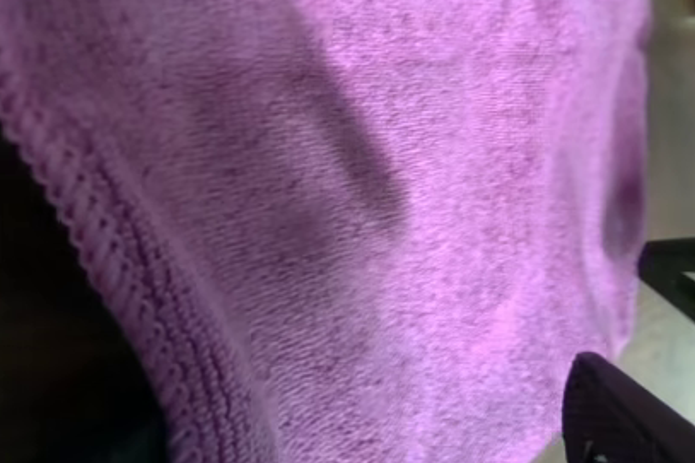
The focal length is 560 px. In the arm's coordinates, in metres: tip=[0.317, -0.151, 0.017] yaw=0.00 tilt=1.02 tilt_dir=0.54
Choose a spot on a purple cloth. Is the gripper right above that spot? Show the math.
Purple cloth: pixel (309, 58)
Going straight down, the gripper lands at: (291, 350)
Offset right in the picture ≈ 0.003 m
Offset up in the picture ≈ 0.057 m
Picture right, in the arm's axes = (cos(yaw), sin(yaw)) = (cos(0.00), sin(0.00)) = (1.000, 0.000)
Picture up, in the arm's axes = (-sin(yaw), cos(yaw)) = (0.000, 1.000)
Move = offset right × picture right + offset up × picture up = 0.003 × (1.000, 0.000) + 0.057 × (0.000, 1.000) = (0.003, 0.057) m
Target = tip + move = (0.317, -0.151) + (0.003, 0.057) = (0.320, -0.094) m
Distance to move = √(0.003² + 0.057²) = 0.057 m
Lined up (within 0.02 m)? 0.057 ≥ 0.02, so no
